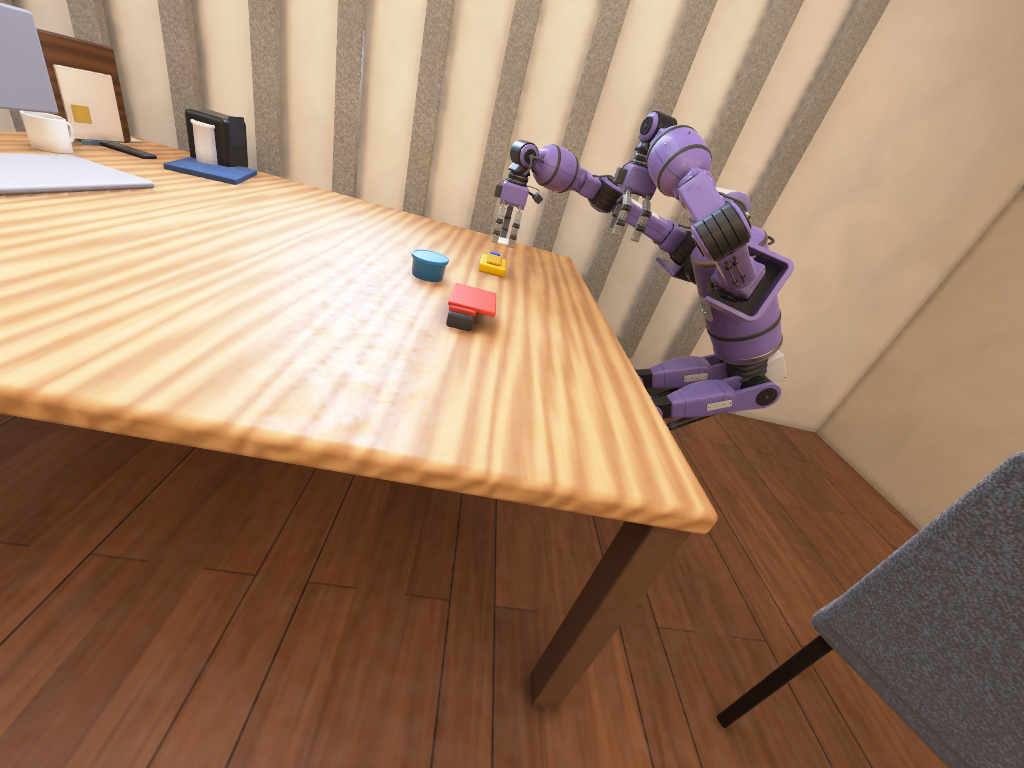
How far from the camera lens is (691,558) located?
1.511 metres

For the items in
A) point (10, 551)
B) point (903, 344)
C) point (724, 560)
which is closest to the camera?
point (10, 551)

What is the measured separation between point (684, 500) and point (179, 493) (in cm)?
139.1

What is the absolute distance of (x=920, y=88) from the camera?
176.4cm

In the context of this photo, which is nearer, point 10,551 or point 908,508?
point 10,551

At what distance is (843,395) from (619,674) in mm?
2537

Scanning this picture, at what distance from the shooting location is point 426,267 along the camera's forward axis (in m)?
1.092

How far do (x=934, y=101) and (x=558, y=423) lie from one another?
2.504 metres

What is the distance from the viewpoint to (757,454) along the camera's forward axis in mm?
2311

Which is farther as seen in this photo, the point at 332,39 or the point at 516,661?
the point at 332,39

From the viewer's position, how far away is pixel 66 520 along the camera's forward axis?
1.047 m

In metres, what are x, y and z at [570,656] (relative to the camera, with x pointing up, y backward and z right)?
(-0.577, -0.845, 0.124)

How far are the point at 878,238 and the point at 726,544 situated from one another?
1832mm

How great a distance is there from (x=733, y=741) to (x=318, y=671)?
105.5cm

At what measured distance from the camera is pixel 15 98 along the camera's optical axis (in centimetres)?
100.6

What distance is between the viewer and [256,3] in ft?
4.970

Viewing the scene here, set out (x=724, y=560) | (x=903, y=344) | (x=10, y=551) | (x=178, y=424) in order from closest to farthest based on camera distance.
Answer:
(x=178, y=424)
(x=10, y=551)
(x=724, y=560)
(x=903, y=344)

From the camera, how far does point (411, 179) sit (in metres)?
1.838

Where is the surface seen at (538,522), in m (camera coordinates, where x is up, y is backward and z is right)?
(-0.507, -1.460, 0.097)

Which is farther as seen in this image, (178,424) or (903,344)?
(903,344)

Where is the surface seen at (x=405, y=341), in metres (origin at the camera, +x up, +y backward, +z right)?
(0.085, -0.798, -0.213)

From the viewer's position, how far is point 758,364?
4.670 ft

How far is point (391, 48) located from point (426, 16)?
8.00 inches
